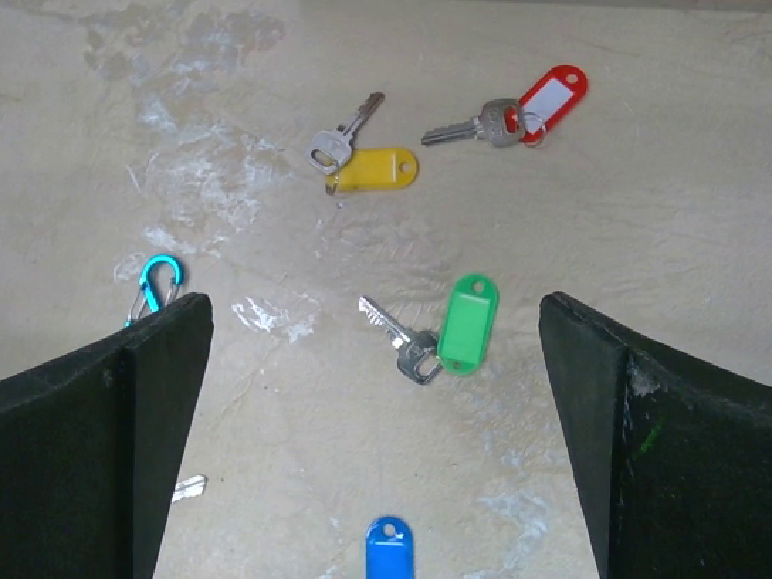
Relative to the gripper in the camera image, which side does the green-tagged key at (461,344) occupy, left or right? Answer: right
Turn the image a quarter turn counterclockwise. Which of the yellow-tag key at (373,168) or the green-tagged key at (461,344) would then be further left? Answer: the yellow-tag key
